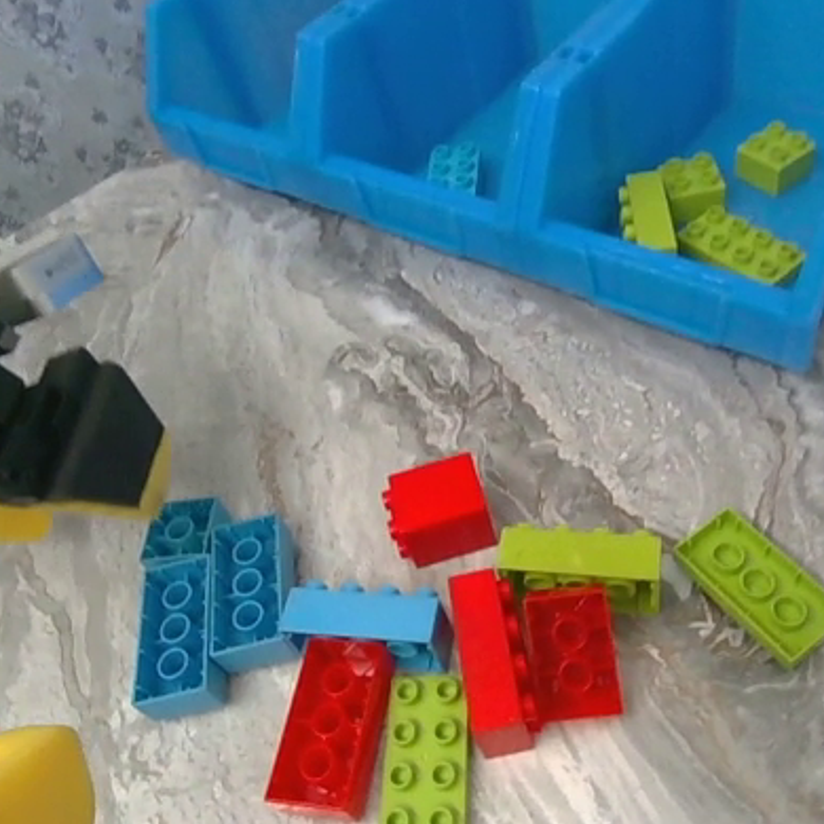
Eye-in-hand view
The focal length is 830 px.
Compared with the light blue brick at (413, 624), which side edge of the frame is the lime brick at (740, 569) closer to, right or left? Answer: right
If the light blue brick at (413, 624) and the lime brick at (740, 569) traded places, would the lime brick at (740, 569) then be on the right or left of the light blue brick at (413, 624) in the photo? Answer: left
